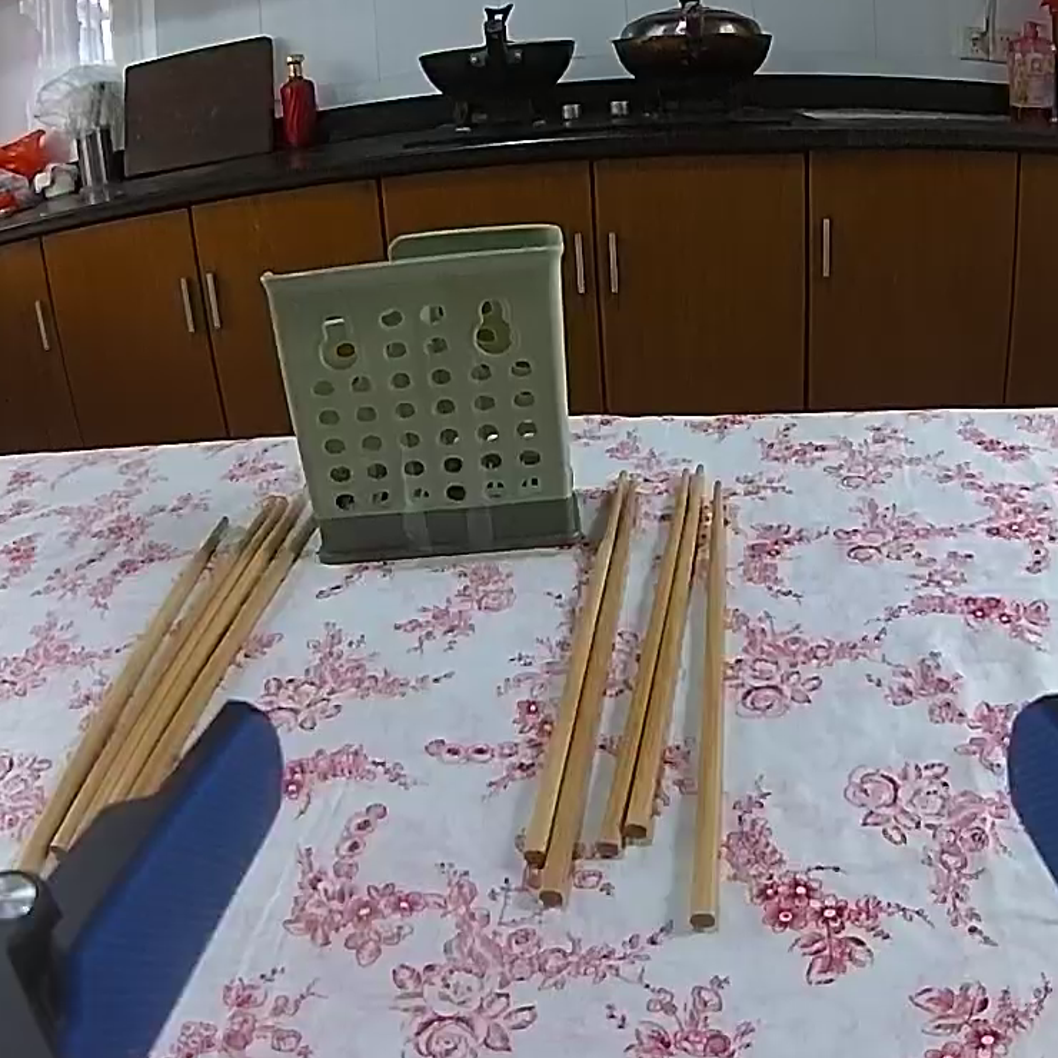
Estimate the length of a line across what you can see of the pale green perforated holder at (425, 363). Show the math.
True size ≈ 12.6 cm
Edges: (291, 406), (565, 382)
Size in the image = sqrt((565 - 291)^2 + (406 - 382)^2) = 275 px
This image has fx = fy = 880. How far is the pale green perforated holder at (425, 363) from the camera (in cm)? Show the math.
Distance from the camera = focal length * true size / size in the image = 880 * 12.6 / 275 = 40.3 cm
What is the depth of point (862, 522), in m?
0.432
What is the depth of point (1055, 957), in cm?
19.4
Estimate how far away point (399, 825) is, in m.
0.253
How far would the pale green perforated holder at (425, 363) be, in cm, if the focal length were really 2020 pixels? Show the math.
Distance from the camera = focal length * true size / size in the image = 2020 * 12.6 / 275 = 92.6 cm
